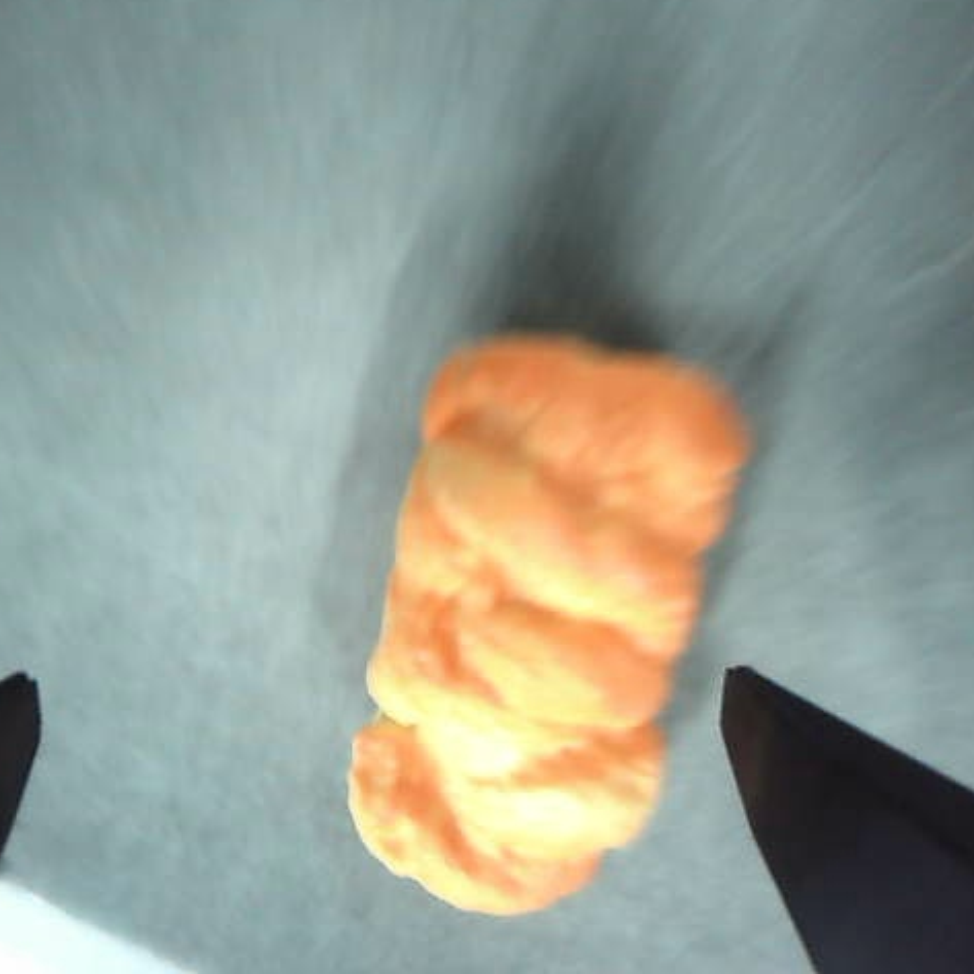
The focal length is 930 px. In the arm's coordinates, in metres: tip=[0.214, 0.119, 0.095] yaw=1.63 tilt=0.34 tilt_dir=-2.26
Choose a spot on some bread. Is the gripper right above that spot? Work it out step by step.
Bread: pixel (548, 614)
Going straight down, the gripper lands at: (442, 615)
Offset right in the picture ~ 0.018 m
Offset up in the picture ~ 0.003 m
Picture right, in the arm's axes = (cos(yaw), sin(yaw)) = (cos(1.63), sin(1.63)) = (-0.059, 0.998)
Picture up, in the arm's axes = (-sin(yaw), cos(yaw)) = (-0.998, -0.059)
Move = offset right * picture right + offset up * picture up = 0.018 * (-0.059, 0.998) + 0.003 * (-0.998, -0.059) = (-0.004, 0.018) m
Goal = tip + move = (0.214, 0.119) + (-0.004, 0.018) = (0.210, 0.137) m
Distance to move = sqrt((-0.004)**2 + 0.018**2) = 0.018 m
Lined up (within 0.02 m)? 0.018 < 0.02, so yes
